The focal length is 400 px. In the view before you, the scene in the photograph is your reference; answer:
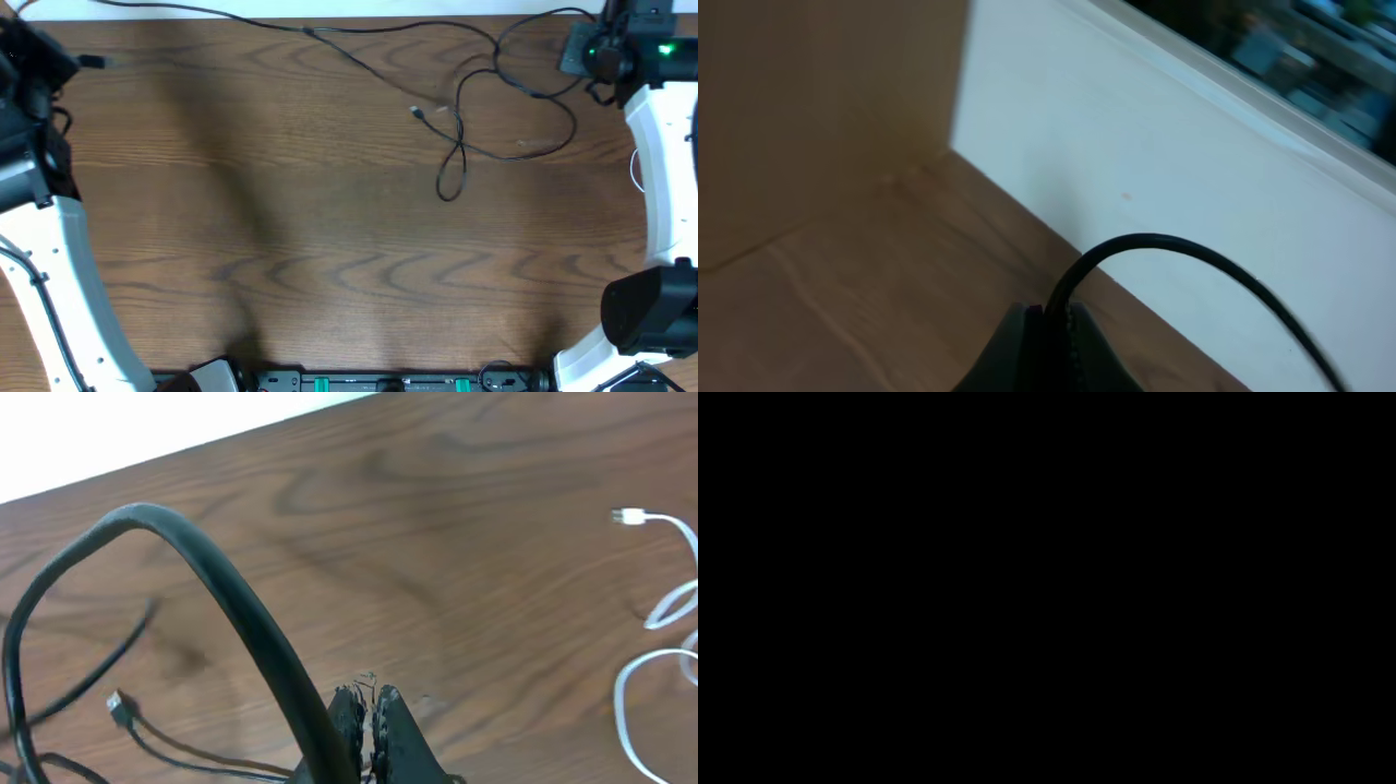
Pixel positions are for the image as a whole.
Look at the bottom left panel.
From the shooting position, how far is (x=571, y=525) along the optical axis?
363 mm

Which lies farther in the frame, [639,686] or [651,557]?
[651,557]

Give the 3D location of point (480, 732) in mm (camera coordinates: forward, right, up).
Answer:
(333, 109, -120)

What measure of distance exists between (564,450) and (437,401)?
134 mm

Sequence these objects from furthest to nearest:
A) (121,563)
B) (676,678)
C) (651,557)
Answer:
(121,563) → (651,557) → (676,678)

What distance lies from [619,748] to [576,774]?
4.1 centimetres

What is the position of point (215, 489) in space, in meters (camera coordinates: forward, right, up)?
(0.403, -0.132, 0.097)

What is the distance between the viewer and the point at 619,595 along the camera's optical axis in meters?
0.346

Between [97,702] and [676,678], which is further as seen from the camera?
[97,702]

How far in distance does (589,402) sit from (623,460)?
6.9cm

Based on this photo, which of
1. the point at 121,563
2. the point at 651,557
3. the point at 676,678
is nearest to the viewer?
the point at 676,678

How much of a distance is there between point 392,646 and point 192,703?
0.603 ft

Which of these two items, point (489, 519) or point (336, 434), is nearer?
point (489, 519)

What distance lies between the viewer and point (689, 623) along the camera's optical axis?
33.5cm

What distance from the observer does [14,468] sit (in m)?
0.382

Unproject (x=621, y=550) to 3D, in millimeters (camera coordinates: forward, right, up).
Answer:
(354, 247, 34)

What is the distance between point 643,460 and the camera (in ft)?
1.215

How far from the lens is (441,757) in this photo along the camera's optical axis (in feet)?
1.087

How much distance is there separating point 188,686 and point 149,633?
0.210ft

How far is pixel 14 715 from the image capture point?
1.221ft

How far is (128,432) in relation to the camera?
1.231ft

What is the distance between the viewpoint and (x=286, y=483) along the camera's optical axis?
0.398 metres

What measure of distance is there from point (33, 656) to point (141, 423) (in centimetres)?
24.0
